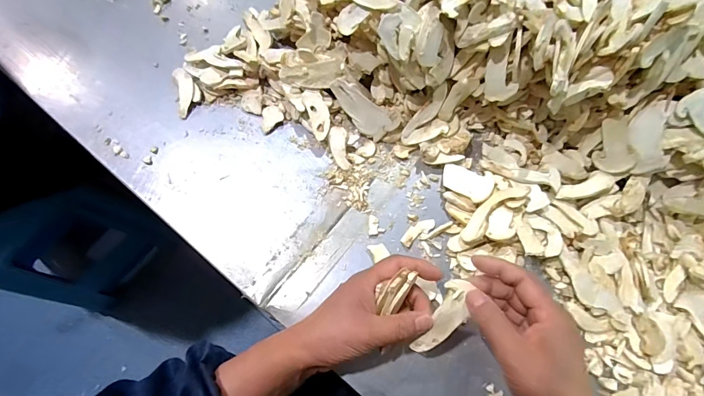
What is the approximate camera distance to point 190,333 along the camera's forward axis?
1189 millimetres

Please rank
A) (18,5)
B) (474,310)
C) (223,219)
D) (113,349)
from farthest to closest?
(113,349) > (18,5) > (223,219) > (474,310)

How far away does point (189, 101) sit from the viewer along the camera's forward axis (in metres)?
0.478

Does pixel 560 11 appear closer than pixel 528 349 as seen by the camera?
No

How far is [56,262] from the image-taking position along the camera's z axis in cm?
106.6

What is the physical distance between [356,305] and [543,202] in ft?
0.807

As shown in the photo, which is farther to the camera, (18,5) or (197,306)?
(197,306)

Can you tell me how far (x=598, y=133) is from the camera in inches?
17.10

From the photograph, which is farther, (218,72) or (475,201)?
(218,72)

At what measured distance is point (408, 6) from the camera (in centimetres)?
39.7

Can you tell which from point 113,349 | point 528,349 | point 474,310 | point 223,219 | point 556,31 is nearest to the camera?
point 528,349

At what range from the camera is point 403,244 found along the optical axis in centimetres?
43.0

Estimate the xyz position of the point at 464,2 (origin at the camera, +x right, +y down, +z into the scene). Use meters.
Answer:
(0.114, -0.198, 0.375)

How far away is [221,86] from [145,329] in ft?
3.196

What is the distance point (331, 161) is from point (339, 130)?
1.57 inches

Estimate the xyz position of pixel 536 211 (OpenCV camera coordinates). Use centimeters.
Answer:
(21.5, 1.6, 43.2)

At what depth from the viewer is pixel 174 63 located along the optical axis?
19.75 inches

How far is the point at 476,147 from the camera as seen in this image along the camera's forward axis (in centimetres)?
47.1

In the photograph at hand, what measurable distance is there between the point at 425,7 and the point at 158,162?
36.4 centimetres

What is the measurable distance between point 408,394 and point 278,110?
1.198ft

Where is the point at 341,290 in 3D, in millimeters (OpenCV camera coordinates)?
(-10, 89, 356)

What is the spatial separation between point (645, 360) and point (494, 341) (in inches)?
8.66

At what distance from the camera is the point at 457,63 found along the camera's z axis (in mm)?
431
